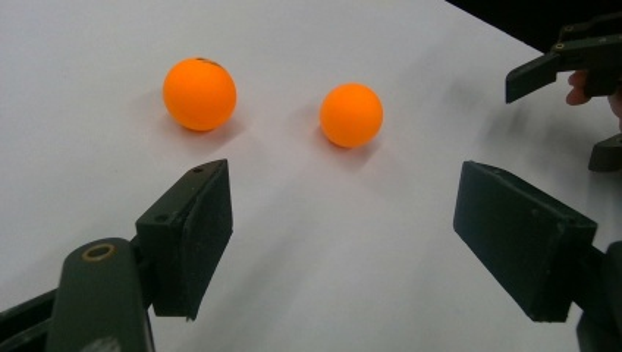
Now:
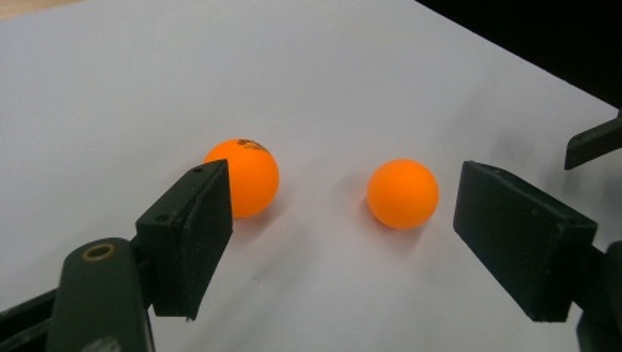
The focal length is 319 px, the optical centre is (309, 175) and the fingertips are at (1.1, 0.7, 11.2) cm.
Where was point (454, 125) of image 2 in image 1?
[411, 71]
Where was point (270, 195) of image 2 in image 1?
[228, 112]
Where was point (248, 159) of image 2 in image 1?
[204, 75]
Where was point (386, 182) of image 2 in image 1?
[337, 105]
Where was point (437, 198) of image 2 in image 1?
[382, 118]
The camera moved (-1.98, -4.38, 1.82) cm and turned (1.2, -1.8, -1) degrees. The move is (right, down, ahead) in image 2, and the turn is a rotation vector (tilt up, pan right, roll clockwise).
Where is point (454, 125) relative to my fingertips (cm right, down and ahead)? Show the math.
Match in image 1: (411, 71)
Lens distortion: small
Without the rotation = (411, 71) rotated by (-1.2, 1.8, 1) degrees = (423, 79)
Parallax in y = 79 - 125 = -46 px
Pixels from centre = 79 - 175 = -96 px
Depth = (focal length * move down - pixels from centre * move ahead) / parallax = (319 * (-4.38) - (-96) * 1.82) / (-46) = (-1397.22 - (-174.72)) / (-46) = -1222.5 / (-46) = 26.6 cm
Right of the camera = (x - centre x) * depth / focal length = (454 - 309) * 26.6 / 319 = 12.1 cm
Down from the camera = (y - centre y) * depth / focal length = (125 - 175) * 26.6 / 319 = -4.2 cm
From the fingertips = (right, down, depth) - fingertips = (12.1, -4.2, 26.6) - (1.1, 0.7, 11.2) = (11.0, -4.9, 15.4) cm
If I closed now, would that point be between the fingertips? no
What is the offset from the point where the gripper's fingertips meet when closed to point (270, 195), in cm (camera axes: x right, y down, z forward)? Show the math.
Match in image 1: (228, 112)
Lens distortion: small
Without the rotation = (228, 112) rotated by (-1.2, 1.8, 1) degrees = (240, 118)
Parallax in y = 118 - 195 = -77 px
Pixels from centre = 118 - 175 = -57 px
Depth = (focal length * move down - pixels from centre * move ahead) / parallax = (319 * (-4.38) - (-57) * 1.82) / (-77) = (-1397.22 - (-103.74)) / (-77) = -1293.48 / (-77) = 16.8 cm
Right of the camera = (x - centre x) * depth / focal length = (270 - 309) * 16.8 / 319 = -2.1 cm
Down from the camera = (y - centre y) * depth / focal length = (195 - 175) * 16.8 / 319 = 1.1 cm
From the fingertips = (right, down, depth) - fingertips = (-2.1, 1.1, 16.8) - (1.1, 0.7, 11.2) = (-3.2, 0.4, 5.6) cm
If I closed now, would that point be between the fingertips? no
